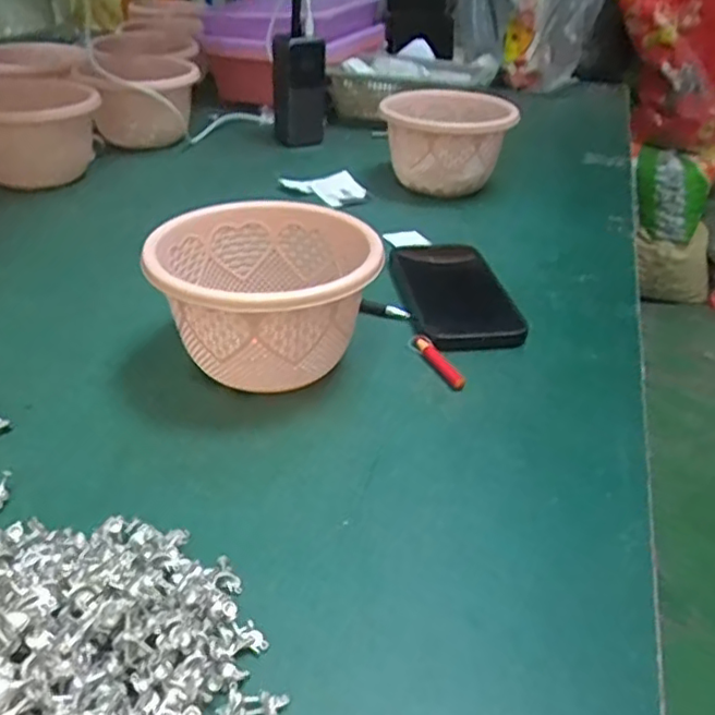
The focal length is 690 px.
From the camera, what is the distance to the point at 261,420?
16.76 inches

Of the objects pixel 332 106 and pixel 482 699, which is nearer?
pixel 482 699

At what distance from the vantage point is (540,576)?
1.120 ft

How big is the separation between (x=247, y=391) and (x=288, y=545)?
0.130m

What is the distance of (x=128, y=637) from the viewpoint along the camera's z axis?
253mm

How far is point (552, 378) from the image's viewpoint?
0.475 metres

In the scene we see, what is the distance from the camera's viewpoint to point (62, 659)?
0.235m

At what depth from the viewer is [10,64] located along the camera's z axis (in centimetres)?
80.6

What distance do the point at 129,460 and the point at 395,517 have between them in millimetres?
153

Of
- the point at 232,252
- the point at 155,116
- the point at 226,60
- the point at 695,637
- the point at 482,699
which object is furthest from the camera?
the point at 695,637

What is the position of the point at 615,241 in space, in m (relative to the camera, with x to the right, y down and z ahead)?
(0.247, -0.111, 0.663)

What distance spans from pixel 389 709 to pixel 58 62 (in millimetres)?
801

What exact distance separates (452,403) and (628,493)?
0.117 metres

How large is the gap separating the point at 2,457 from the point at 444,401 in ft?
0.863

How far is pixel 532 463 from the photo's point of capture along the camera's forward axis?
0.409 metres

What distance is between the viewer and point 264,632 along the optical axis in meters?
0.300

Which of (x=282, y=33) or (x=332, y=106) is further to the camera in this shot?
(x=332, y=106)

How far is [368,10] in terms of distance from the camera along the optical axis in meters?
0.977

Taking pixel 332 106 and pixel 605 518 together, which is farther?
pixel 332 106

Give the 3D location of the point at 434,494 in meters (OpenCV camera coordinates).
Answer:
(0.042, 0.076, 0.382)

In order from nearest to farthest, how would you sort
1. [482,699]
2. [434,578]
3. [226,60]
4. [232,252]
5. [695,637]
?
1. [482,699]
2. [434,578]
3. [232,252]
4. [226,60]
5. [695,637]

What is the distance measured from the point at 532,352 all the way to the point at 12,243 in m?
0.464

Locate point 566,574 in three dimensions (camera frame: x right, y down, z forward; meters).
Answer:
(0.103, 0.108, 0.342)
